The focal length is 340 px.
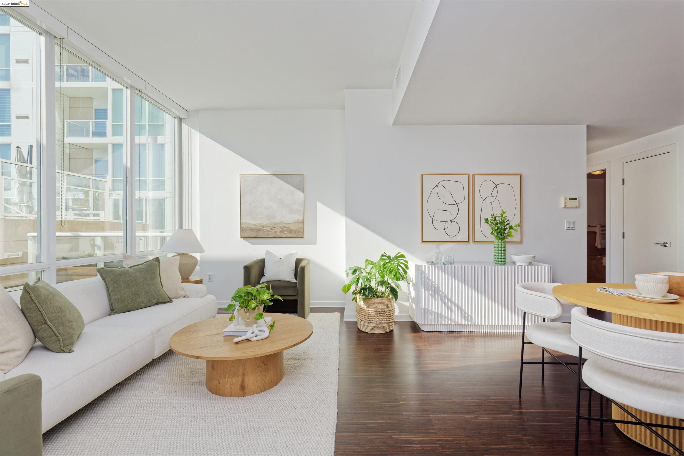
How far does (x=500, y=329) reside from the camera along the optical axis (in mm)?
3924

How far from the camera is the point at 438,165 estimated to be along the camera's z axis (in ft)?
14.2

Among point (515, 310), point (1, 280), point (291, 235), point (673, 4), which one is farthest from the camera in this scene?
point (291, 235)

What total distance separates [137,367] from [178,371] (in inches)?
14.5

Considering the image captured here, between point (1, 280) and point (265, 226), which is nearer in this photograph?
point (1, 280)

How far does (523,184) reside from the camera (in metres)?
4.32

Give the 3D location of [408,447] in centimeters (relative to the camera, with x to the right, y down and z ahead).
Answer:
(36, 120, 184)

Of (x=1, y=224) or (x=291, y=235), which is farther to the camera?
(x=291, y=235)

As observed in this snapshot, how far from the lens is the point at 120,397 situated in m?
2.34

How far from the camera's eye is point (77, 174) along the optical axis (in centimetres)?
333

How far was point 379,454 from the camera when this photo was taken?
5.86 feet

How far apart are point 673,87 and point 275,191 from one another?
4.53 m

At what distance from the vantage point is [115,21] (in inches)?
115

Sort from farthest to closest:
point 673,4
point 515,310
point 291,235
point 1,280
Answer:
point 291,235 → point 515,310 → point 1,280 → point 673,4

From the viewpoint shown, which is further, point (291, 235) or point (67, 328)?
point (291, 235)

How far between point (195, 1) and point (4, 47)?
1.60 m

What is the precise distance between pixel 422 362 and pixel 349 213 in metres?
2.03

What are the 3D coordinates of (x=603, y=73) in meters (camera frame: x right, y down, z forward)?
(2.14, -1.26, 2.76)

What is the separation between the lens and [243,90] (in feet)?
14.3

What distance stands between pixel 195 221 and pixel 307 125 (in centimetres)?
223

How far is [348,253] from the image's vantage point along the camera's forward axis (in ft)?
14.3

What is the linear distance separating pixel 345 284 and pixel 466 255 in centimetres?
173

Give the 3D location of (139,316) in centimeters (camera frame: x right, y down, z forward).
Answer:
(-172, 75, 286)
